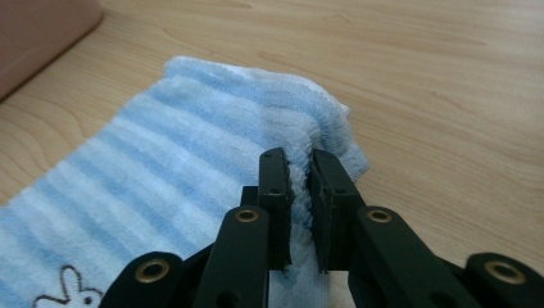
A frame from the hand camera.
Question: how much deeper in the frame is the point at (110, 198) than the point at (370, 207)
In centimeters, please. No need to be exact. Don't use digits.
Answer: Four centimetres

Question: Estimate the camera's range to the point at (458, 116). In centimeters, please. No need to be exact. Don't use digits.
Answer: Sixteen centimetres

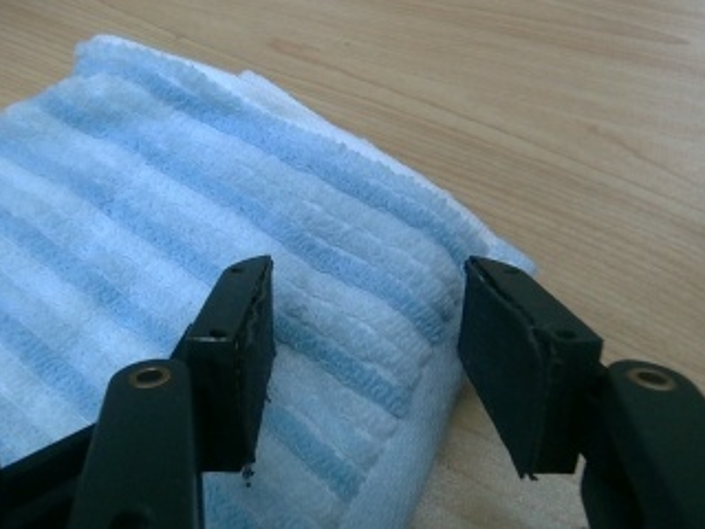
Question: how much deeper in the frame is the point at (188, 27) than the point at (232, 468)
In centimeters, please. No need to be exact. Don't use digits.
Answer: Eleven centimetres

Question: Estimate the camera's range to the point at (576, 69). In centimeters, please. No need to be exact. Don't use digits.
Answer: Seventeen centimetres

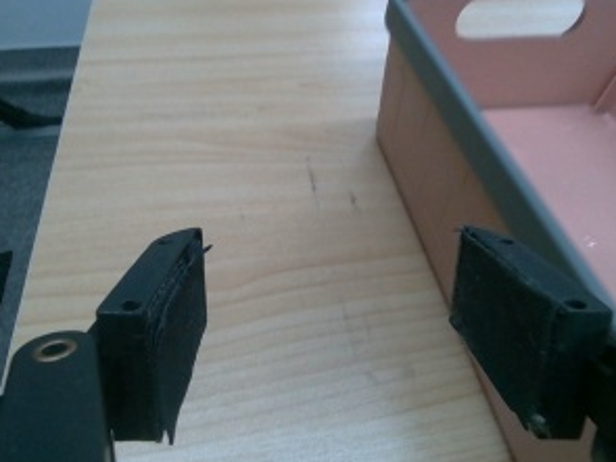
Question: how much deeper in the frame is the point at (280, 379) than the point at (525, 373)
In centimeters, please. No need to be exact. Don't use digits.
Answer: Eleven centimetres

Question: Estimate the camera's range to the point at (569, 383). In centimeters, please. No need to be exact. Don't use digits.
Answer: Seven centimetres

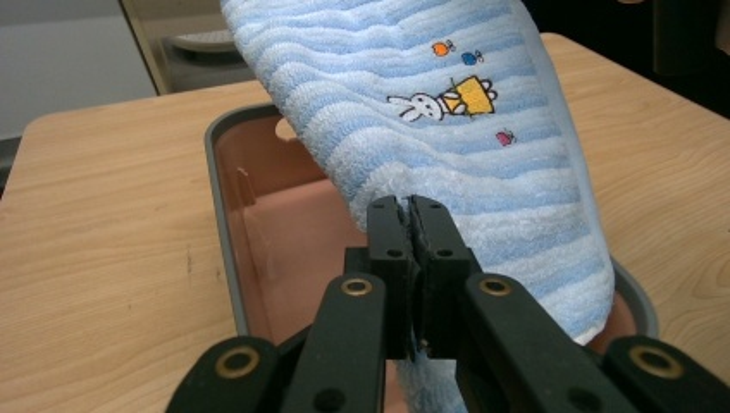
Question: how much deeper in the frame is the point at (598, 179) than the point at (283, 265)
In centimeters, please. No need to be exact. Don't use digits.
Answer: Nine centimetres

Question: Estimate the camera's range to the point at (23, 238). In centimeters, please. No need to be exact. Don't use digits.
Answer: Thirty-one centimetres

